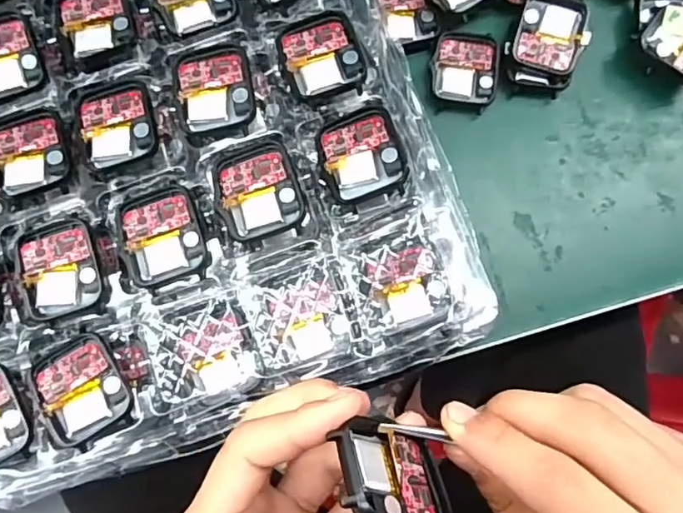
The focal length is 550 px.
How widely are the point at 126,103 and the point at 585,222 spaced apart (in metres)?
0.254

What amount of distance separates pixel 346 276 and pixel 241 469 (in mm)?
97

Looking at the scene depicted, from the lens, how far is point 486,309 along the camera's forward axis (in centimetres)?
25.7

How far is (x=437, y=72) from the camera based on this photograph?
0.320 meters

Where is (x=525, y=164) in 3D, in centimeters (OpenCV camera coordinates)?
(10.5, -5.3, 32.2)

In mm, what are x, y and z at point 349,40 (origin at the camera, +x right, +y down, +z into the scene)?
(4, -104, 263)

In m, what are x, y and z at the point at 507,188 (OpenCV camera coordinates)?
(0.095, -0.039, 0.320)

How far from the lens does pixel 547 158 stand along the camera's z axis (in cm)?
32.3

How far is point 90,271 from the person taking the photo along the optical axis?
0.812 feet

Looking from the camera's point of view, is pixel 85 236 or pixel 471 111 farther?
pixel 471 111

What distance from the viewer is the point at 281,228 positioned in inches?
9.86

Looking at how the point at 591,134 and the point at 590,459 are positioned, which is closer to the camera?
the point at 590,459

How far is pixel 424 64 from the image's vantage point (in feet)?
1.059

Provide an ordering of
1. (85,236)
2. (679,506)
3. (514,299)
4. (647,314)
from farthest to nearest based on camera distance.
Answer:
(647,314), (514,299), (85,236), (679,506)

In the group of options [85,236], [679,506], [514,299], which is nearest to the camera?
[679,506]

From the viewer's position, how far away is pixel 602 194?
31.9 cm

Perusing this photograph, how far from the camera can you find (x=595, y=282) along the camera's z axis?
1.026 feet

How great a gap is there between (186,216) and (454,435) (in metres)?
0.149

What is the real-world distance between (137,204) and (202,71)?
0.234ft

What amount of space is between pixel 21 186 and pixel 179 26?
0.108 meters

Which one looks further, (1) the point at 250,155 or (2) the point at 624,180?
(2) the point at 624,180

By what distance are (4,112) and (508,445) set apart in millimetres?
273

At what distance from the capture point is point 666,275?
1.023 ft
